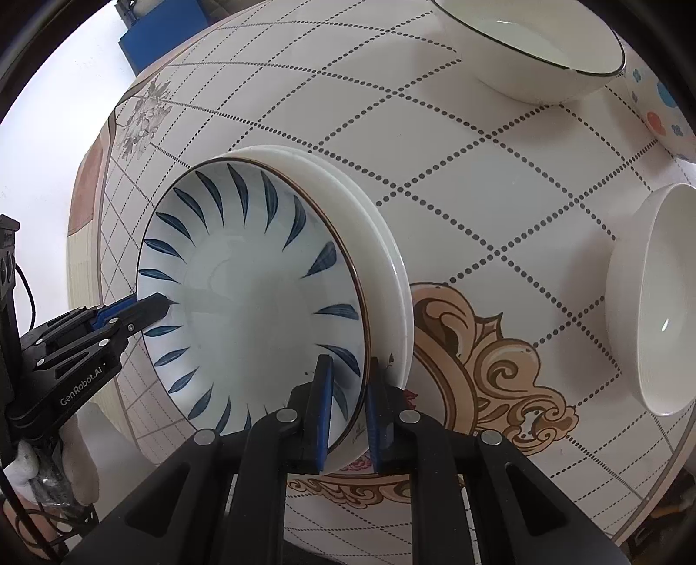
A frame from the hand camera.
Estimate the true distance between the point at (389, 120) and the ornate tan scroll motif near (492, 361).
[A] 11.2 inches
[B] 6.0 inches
[B] 6.0 inches
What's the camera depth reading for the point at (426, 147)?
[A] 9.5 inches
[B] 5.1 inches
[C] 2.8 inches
[B] 5.1 inches
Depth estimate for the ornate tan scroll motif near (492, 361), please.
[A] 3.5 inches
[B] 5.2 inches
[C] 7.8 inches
[B] 5.2 inches
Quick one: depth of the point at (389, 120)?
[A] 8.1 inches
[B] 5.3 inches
[B] 5.3 inches
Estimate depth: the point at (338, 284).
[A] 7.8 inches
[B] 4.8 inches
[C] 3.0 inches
[B] 4.8 inches
